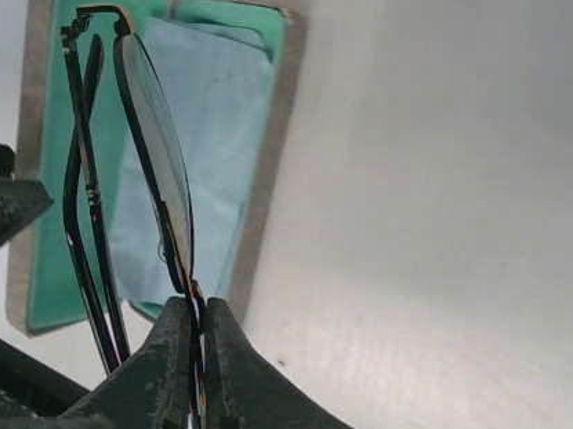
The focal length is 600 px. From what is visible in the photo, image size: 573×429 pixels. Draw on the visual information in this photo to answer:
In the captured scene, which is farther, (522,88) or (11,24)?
(11,24)

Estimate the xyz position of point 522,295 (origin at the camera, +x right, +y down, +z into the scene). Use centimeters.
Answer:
(8.1, 2.9, 21.8)

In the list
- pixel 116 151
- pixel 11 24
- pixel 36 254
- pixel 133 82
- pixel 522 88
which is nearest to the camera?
pixel 133 82

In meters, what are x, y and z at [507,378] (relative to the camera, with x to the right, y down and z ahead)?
(0.078, 0.059, 0.223)

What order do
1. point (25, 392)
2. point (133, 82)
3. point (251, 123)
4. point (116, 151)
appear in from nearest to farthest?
1. point (133, 82)
2. point (251, 123)
3. point (116, 151)
4. point (25, 392)

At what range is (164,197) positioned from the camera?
14.4 cm

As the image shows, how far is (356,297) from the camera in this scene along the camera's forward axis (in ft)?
0.83

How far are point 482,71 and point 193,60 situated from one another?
0.437ft

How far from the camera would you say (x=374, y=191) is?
244mm

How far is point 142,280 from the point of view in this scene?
310 mm

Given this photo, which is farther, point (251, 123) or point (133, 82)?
point (251, 123)

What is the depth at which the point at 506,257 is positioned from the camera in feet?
0.72

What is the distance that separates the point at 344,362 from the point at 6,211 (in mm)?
152

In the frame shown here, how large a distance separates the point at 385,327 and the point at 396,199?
2.06 inches

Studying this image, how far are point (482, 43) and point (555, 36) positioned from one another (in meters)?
0.02

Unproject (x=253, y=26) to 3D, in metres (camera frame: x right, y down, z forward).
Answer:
(-0.016, -0.083, 0.267)

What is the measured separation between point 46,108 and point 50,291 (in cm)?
8.3

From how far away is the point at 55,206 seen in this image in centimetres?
24.9

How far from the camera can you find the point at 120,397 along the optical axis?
80mm

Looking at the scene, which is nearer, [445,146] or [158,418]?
[158,418]

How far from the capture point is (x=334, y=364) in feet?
0.86

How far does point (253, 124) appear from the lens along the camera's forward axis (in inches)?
10.72

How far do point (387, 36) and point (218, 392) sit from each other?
0.603 feet
